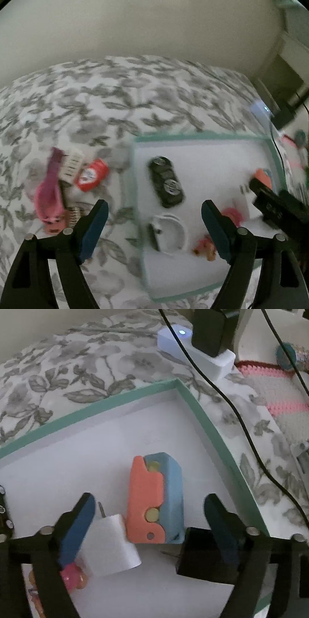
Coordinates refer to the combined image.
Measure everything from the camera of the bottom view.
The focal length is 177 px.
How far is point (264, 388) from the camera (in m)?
0.217
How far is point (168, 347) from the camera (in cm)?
22.7
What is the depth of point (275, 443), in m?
0.166
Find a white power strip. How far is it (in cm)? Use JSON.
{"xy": [196, 353], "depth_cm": 19.8}
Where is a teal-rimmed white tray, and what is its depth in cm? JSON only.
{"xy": [99, 413], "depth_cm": 17.3}
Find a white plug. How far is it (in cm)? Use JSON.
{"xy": [113, 544], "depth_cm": 10.9}
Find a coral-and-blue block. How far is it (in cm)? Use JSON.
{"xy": [155, 498], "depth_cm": 11.7}
